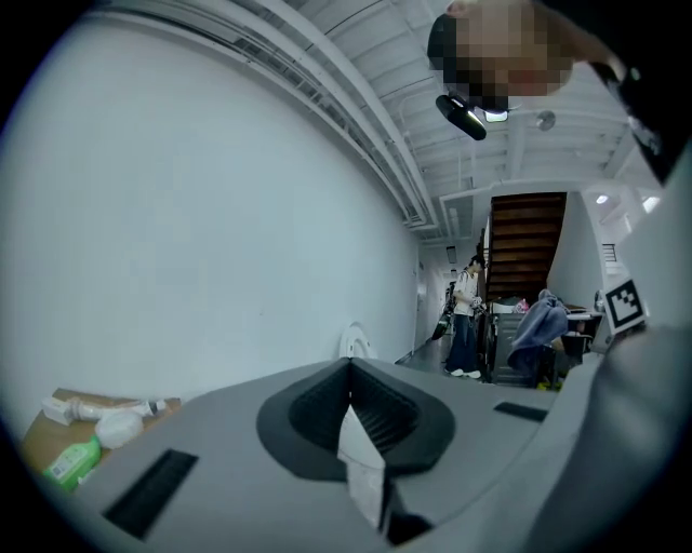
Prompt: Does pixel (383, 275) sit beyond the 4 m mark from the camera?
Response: nope

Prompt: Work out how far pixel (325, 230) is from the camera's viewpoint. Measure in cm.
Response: Looks like 111.6 cm.

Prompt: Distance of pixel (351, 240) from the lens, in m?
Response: I'd say 1.348 m.

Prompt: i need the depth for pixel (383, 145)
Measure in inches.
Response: 46.1 in, roughly.

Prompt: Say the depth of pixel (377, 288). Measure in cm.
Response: It's 167.3 cm away.

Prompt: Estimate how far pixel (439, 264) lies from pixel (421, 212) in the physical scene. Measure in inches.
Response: Just about 103.9 in.

